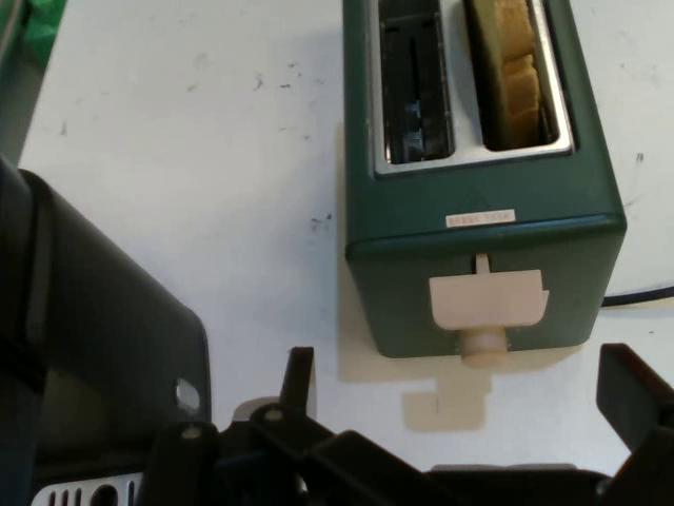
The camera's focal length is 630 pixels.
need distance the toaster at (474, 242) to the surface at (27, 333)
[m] 0.198 m
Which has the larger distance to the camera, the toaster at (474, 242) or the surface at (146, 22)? the surface at (146, 22)
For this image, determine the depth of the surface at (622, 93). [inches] 19.6 in
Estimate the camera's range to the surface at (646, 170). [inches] 18.3 in
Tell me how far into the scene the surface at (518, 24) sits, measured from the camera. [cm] 28.6 cm
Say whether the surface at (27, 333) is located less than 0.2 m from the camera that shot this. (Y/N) N
